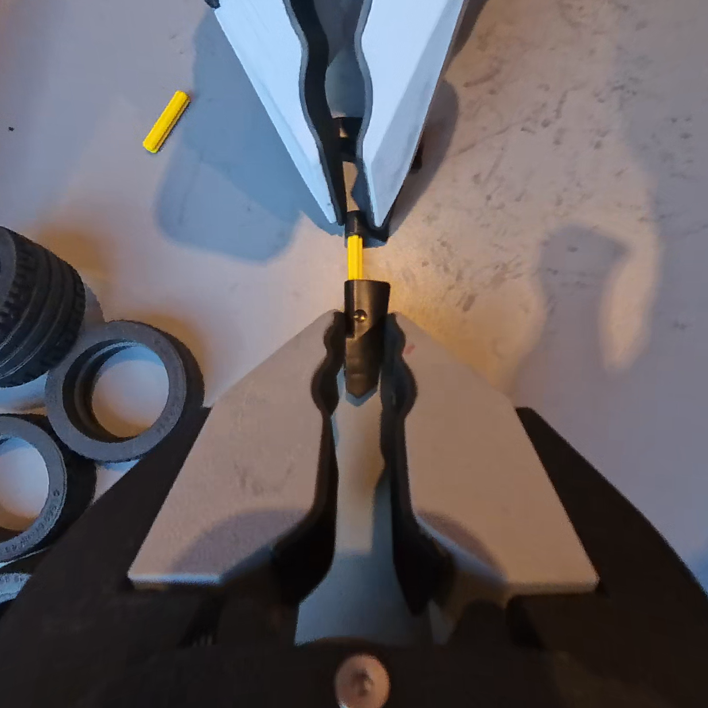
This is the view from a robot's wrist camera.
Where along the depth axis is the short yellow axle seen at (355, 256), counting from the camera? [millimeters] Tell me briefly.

About 151 millimetres.

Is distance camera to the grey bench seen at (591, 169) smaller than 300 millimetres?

yep

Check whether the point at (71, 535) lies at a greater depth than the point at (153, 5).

nope

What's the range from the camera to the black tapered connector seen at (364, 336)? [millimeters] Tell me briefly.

146 millimetres or so.

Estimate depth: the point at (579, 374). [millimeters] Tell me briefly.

Approximately 153 millimetres.

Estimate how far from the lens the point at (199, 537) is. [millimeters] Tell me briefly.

Depth: 70 millimetres.

